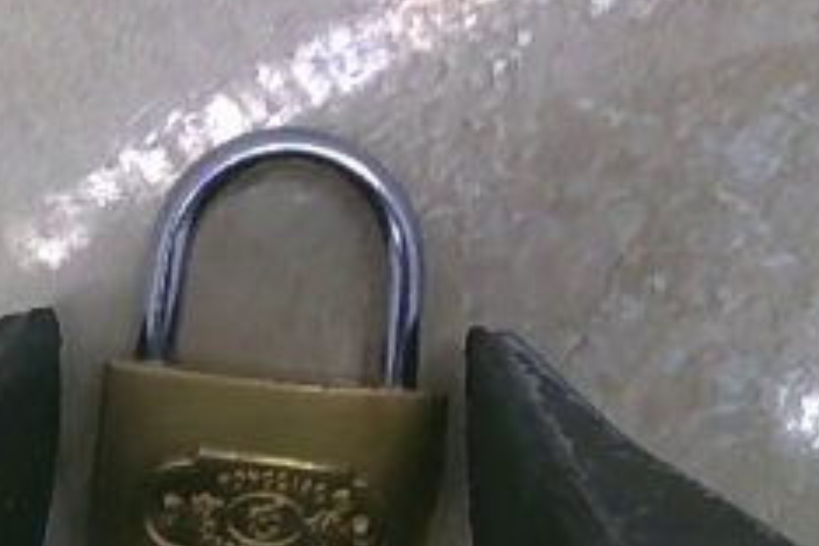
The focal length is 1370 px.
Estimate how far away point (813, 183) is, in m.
0.161
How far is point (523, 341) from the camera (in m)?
0.144
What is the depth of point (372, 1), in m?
0.159
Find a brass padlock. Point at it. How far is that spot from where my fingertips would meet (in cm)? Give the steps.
Where the fingertips would meet: at (258, 363), depth ~ 14.8 cm
Brass padlock: at (260, 530), depth ~ 14.6 cm
Forward = object depth - fingertip depth = 14.6 - 14.8 = -0.2 cm
Right of the fingertips ~ 0.0 cm
Down from the fingertips ~ 1.8 cm
Total distance = sqrt(forward**2 + right**2 + down**2) = sqrt((-0.2)**2 + 0.0**2 + 1.8**2) = 1.8 cm
